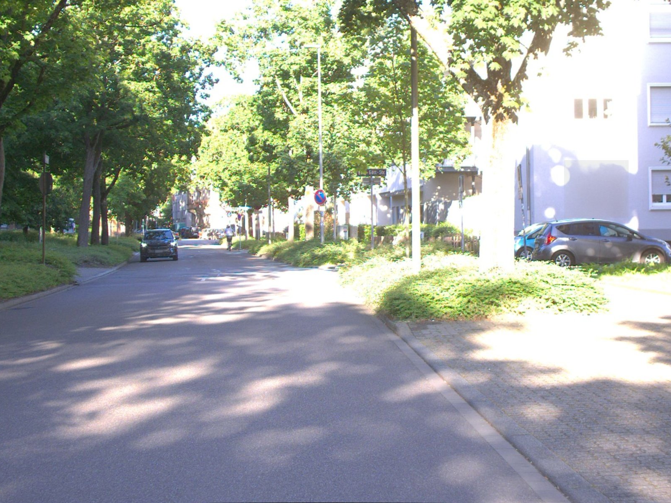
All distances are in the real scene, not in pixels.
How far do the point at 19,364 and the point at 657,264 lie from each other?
21890 mm

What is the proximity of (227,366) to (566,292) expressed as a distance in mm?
7006

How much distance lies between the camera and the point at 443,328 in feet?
62.5

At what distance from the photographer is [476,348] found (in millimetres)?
16767

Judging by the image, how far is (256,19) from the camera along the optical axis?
67925mm

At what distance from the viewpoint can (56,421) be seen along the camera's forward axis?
1084 centimetres

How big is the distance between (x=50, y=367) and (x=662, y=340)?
6944 mm

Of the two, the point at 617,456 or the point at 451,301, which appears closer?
the point at 617,456

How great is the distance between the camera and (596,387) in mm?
12608

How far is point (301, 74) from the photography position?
68.5 m

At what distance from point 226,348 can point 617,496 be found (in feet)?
30.7

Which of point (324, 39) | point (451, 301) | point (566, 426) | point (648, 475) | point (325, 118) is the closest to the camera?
point (648, 475)

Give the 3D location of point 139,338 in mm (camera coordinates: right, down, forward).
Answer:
(-2433, 1073, 17751)

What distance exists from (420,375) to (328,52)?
53660 millimetres

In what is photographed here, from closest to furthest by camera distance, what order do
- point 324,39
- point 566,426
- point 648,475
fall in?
1. point 648,475
2. point 566,426
3. point 324,39

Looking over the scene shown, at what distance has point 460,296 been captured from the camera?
2027 centimetres

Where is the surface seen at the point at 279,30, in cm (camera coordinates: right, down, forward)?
(-267, -1057, 6913)

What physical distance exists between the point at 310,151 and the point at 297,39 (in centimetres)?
540

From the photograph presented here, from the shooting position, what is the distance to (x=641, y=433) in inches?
394

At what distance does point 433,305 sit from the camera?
20.4 meters

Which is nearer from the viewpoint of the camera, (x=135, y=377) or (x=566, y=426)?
(x=566, y=426)

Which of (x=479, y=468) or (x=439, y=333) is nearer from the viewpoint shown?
(x=479, y=468)

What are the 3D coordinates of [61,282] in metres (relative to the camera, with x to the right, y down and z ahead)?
(-6.58, 0.73, 34.40)
